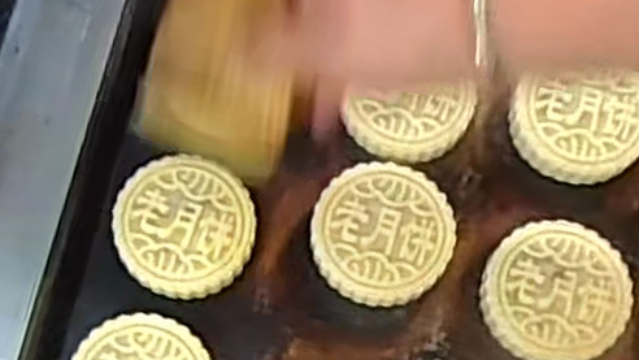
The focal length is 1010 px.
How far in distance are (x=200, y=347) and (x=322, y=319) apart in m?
0.069

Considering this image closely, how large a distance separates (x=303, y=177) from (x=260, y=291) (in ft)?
0.210

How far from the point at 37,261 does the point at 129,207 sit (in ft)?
0.250

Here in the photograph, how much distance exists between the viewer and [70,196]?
53.2 cm

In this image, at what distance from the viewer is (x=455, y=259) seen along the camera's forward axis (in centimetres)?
53.0

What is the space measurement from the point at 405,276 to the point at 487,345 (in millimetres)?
59

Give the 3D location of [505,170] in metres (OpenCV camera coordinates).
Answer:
(0.101, -0.005, 0.550)

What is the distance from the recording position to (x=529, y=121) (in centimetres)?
53.5

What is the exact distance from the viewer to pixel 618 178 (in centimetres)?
54.8

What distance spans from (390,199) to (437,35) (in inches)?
4.83

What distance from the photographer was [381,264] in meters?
0.507

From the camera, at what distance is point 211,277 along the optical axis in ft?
1.658

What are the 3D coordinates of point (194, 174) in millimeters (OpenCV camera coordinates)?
(-64, -3, 516)

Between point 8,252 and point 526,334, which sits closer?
point 526,334

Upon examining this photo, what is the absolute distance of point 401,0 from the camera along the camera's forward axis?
0.414 metres

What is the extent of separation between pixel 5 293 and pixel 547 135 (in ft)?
0.995

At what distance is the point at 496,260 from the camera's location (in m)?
0.514

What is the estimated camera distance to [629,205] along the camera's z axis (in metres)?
0.546

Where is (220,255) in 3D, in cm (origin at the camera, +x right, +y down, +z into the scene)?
(-5.0, 3.8, 50.5)
